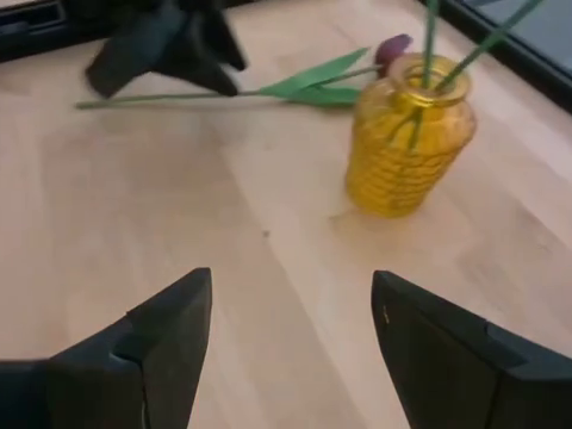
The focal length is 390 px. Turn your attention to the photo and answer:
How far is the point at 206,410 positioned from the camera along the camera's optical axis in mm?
206

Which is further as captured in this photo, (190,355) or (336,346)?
(336,346)

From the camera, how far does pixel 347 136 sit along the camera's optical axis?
1.090 feet

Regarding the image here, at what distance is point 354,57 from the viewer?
1.182ft

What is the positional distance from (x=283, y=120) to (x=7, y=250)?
0.775 ft

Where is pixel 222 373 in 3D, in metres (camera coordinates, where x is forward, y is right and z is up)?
(0.218, -0.037, -0.092)

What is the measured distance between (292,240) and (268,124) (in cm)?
11.8

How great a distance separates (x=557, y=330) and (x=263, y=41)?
0.36 meters

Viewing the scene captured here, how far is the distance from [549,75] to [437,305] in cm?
37.8

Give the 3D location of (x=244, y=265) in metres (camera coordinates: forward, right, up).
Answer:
(0.258, -0.028, -0.034)

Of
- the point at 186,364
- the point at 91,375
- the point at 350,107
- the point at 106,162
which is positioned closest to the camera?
the point at 91,375

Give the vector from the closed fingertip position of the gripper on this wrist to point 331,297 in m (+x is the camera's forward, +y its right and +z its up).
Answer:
(0.139, 0.026, -0.034)

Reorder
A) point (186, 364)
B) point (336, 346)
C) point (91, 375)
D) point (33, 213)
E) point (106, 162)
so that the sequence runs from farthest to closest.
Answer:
point (106, 162)
point (33, 213)
point (336, 346)
point (186, 364)
point (91, 375)

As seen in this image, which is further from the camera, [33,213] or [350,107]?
[350,107]

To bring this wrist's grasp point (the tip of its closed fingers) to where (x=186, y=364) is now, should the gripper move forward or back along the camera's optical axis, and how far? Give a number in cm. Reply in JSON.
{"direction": "back", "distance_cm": 3.1}

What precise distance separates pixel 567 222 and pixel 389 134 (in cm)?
16.5

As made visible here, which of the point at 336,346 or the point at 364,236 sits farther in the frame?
the point at 364,236

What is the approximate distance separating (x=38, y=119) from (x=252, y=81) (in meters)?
0.20

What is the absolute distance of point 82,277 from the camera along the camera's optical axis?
9.68 inches

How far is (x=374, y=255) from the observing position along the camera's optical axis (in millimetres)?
267

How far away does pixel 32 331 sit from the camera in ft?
0.73

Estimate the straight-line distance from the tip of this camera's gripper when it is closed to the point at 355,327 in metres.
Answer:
0.14

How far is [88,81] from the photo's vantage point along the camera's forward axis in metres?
0.23

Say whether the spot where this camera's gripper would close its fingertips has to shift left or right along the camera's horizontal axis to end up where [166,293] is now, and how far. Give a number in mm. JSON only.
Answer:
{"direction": "left", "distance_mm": 29}

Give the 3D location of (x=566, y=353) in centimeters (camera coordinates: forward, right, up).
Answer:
(23.8, 16.6, -8.2)

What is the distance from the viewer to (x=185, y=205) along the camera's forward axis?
0.28 meters

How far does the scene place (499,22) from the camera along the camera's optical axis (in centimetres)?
41.3
